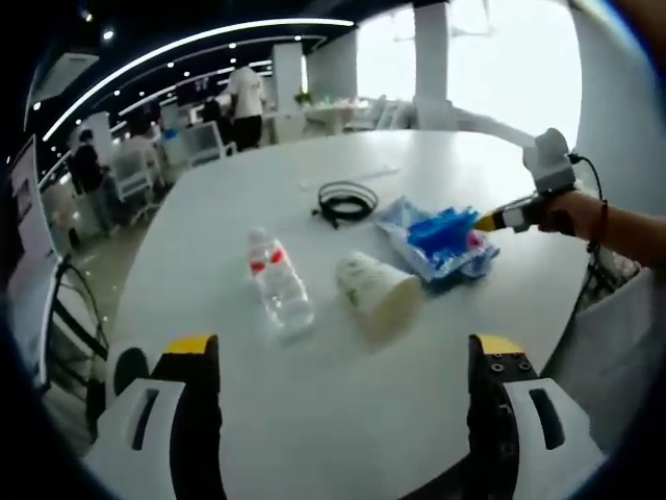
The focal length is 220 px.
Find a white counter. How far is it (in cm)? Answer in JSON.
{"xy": [437, 156], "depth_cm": 74.7}
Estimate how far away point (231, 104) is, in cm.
190.2
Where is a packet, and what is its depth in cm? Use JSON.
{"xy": [437, 242], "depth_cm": 29.2}
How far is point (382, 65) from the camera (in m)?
2.855
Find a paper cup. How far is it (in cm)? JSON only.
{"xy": [377, 295], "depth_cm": 20.3}
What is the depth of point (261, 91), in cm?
205.5
